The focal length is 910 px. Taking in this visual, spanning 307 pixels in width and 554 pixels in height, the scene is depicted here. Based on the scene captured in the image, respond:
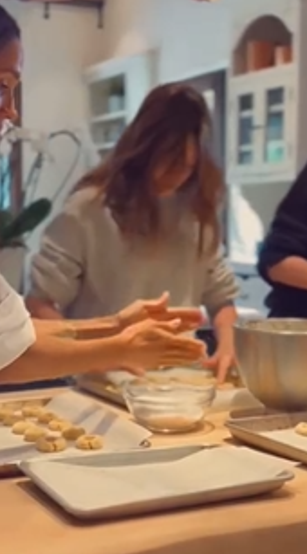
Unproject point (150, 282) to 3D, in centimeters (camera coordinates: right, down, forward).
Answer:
(-1, 1, 204)

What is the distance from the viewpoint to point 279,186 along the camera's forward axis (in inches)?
178

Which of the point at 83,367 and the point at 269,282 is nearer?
the point at 83,367

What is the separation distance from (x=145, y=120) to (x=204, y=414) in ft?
2.88

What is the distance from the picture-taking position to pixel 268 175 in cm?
425

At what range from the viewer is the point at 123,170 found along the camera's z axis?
2013 mm

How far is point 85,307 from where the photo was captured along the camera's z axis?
6.72 feet

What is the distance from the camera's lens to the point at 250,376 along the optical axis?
1.33 m

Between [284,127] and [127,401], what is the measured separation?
9.57 feet

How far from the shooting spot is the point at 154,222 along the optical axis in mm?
2022

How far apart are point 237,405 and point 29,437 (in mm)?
374

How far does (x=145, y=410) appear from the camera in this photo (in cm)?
127

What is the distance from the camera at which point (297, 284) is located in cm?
203

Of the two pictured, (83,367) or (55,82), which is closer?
(83,367)

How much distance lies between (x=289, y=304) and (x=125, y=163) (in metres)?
0.54

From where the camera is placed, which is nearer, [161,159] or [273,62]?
[161,159]

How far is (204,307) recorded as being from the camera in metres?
2.18

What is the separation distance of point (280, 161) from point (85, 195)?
2.25 metres

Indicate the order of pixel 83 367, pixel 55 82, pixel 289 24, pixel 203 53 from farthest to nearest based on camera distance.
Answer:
pixel 55 82, pixel 203 53, pixel 289 24, pixel 83 367

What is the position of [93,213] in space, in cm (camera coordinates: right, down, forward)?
(-13, -14, 201)

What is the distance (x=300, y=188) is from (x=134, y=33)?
13.2 feet

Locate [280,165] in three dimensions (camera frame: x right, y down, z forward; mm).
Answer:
(576, -506, 4137)

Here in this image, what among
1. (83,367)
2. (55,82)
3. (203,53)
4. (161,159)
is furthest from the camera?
(55,82)
